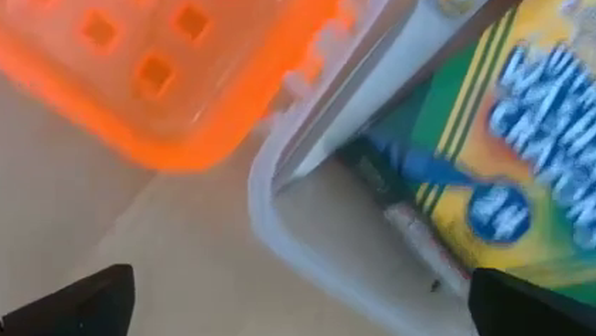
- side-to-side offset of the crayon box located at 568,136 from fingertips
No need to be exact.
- right 64 millimeters
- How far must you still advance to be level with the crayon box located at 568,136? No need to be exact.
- 13 millimeters
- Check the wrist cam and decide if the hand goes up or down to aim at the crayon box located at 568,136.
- up
